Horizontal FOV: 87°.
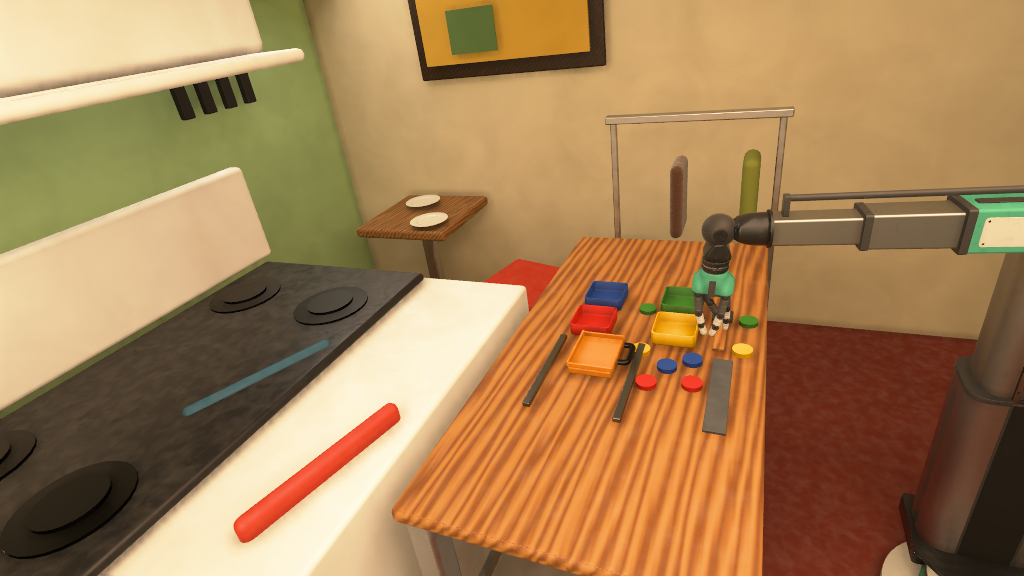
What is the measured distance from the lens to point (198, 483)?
127.5 centimetres

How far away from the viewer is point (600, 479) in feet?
3.767

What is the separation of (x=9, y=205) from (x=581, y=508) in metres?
2.402

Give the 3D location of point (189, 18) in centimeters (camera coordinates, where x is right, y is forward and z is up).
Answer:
(-97.1, 164.1, 81.1)

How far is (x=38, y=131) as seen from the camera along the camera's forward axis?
214.4 cm

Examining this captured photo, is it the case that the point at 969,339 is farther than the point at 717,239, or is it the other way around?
the point at 969,339

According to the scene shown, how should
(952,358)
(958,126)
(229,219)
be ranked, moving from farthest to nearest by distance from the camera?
(952,358) → (958,126) → (229,219)

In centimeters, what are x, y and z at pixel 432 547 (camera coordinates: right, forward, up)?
(-17.2, 118.3, -56.3)

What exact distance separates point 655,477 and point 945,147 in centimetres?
232.3

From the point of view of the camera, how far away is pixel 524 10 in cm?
278.2

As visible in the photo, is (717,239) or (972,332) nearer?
(717,239)

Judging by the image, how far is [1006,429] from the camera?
4.677 ft

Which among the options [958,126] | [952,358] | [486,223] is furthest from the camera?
[486,223]

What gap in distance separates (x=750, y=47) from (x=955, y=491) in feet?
6.446

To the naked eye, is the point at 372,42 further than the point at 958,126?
Yes

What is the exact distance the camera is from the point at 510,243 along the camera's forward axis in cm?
356.6

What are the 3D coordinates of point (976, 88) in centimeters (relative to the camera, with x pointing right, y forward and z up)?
(195.4, 229.4, 83.9)

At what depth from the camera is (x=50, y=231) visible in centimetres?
220.6

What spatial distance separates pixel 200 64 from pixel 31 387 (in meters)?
1.088

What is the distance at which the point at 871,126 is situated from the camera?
8.202 feet

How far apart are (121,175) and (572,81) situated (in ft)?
7.245

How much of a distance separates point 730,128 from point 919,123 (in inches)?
30.86

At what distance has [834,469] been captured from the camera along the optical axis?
2178 mm
